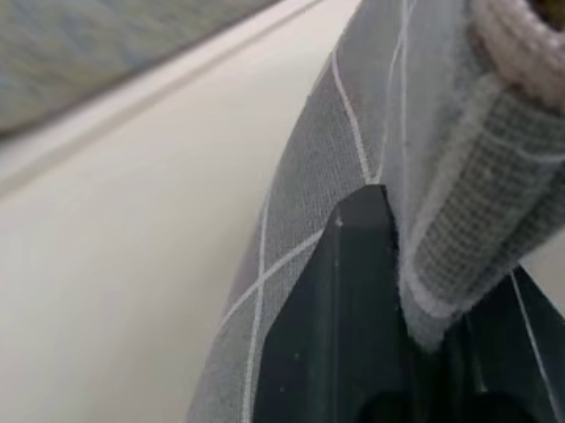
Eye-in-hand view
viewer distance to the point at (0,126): 11.1 inches
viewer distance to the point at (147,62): 11.6 inches
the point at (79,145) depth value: 10.3 inches
